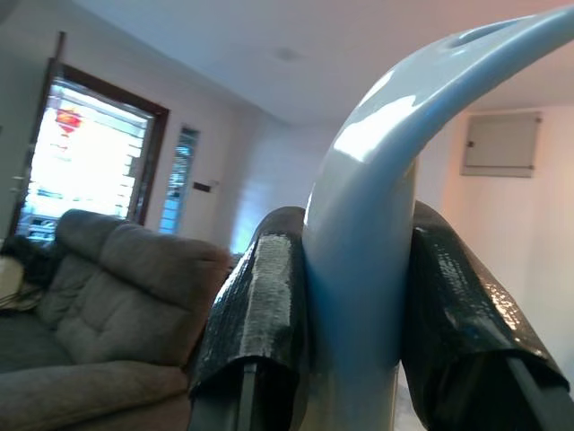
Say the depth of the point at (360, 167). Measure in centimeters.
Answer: 6.1
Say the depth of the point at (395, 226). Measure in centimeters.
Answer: 6.3
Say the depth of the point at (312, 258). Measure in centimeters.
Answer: 6.8
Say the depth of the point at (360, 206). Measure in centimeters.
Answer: 6.2
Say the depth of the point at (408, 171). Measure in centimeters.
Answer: 6.2
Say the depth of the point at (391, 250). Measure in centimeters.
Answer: 6.4
